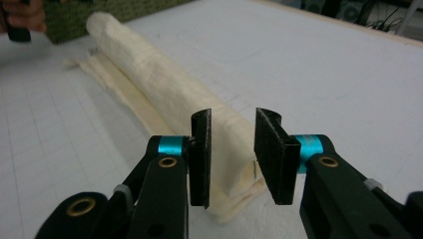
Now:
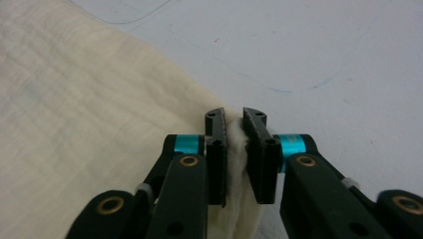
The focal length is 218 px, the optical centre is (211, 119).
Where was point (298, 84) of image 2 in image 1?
[328, 95]
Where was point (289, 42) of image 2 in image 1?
[322, 77]
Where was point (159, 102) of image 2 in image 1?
[253, 96]
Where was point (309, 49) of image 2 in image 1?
[334, 81]
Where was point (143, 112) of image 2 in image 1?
[245, 99]
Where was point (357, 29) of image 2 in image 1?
[361, 75]
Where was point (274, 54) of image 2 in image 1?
[314, 82]
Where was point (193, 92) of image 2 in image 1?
[271, 93]
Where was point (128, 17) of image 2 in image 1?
[229, 60]
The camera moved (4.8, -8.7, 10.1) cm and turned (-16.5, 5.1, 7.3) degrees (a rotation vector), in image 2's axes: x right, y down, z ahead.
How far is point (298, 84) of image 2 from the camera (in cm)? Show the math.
In image 1: (328, 95)
Lens distortion: small
With the camera's turn undone = (328, 95) rotated by (16.5, -5.1, -7.3) degrees = (305, 16)
Disparity in y = 16 - 84 = -68 px
Pixels from centre = 16 - 119 = -103 px
Depth = (focal length * move down - pixels from centre * move ahead) / disparity = (218 * (-8.7) - (-103) * 10.1) / (-68) = (-1896.6 - (-1040.3)) / (-68) = -856.3 / (-68) = 12.6 cm
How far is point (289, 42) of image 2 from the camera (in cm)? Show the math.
In image 1: (322, 77)
Lens distortion: small
With the camera's turn undone = (322, 77) rotated by (16.5, -5.1, -7.3) degrees = (299, -5)
Disparity in y = -5 - 42 = -47 px
Pixels from centre = -5 - 119 = -124 px
Depth = (focal length * move down - pixels from centre * move ahead) / disparity = (218 * (-8.7) - (-124) * 10.1) / (-47) = (-1896.6 - (-1252.4)) / (-47) = -644.2 / (-47) = 13.7 cm
